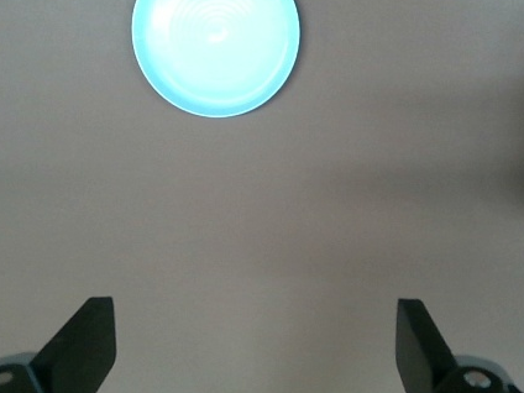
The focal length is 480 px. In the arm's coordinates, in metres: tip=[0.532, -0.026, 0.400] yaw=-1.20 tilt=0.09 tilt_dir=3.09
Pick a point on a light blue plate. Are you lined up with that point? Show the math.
Light blue plate: pixel (216, 29)
Going straight down, the gripper lands at: (290, 138)
Error right in the image ≈ -0.079 m
Error up in the image ≈ 0.127 m
Image right, in the arm's axes = (cos(yaw), sin(yaw)) = (cos(-1.20), sin(-1.20)) = (0.362, -0.932)
Image up, in the arm's axes = (-sin(yaw), cos(yaw)) = (0.932, 0.362)
Move = error right × image right + error up × image up = -0.079 × (0.362, -0.932) + 0.127 × (0.932, 0.362) = (0.090, 0.120) m
Goal = tip + move = (0.532, -0.026) + (0.090, 0.120) = (0.622, 0.094) m
Length of the move = √(0.090² + 0.120²) = 0.150 m
Lined up (within 0.02 m)? 0.150 ≥ 0.02, so no
